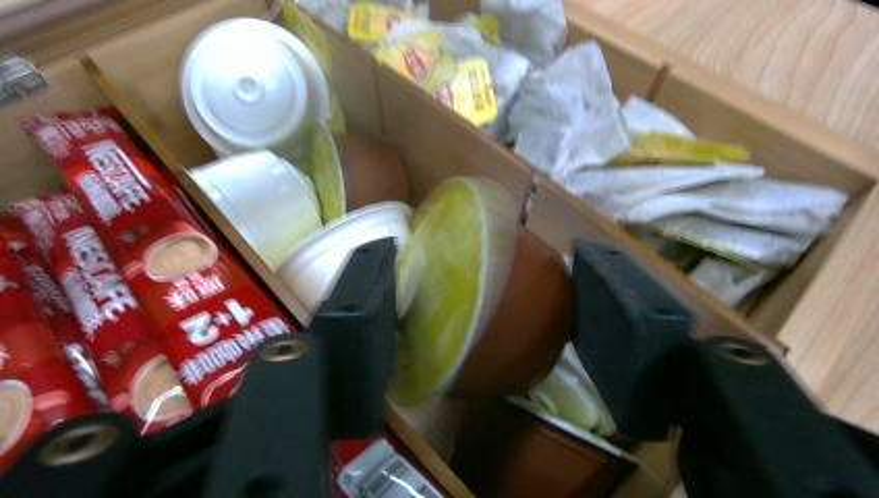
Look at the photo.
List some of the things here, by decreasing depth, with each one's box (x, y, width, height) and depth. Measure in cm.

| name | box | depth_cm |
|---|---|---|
| yellow tea bag packet | [375, 29, 81, 64] | 17.3 |
| yellow tea bag packet | [280, 0, 66, 133] | 17.1 |
| yellow tea bag packet | [435, 56, 63, 71] | 16.7 |
| cardboard organizer box | [0, 0, 875, 353] | 15.9 |
| white paper packet | [508, 42, 122, 136] | 14.9 |
| white creamer cup | [180, 19, 152, 141] | 14.6 |
| white creamer cup | [189, 149, 132, 121] | 14.5 |
| white paper packet | [622, 95, 72, 46] | 14.3 |
| yellow tea bag packet | [614, 133, 136, 31] | 13.6 |
| white creamer cup | [278, 201, 132, 125] | 13.5 |
| white paper packet | [560, 164, 205, 58] | 12.6 |
| white paper packet | [688, 257, 89, 48] | 12.2 |
| white paper packet | [620, 178, 228, 59] | 12.0 |
| white paper packet | [649, 216, 166, 52] | 11.6 |
| red coffee stick packet | [0, 216, 110, 193] | 10.7 |
| red coffee stick packet | [23, 110, 276, 297] | 9.4 |
| red coffee stick packet | [8, 193, 185, 241] | 9.2 |
| red coffee stick packet | [0, 234, 97, 237] | 8.8 |

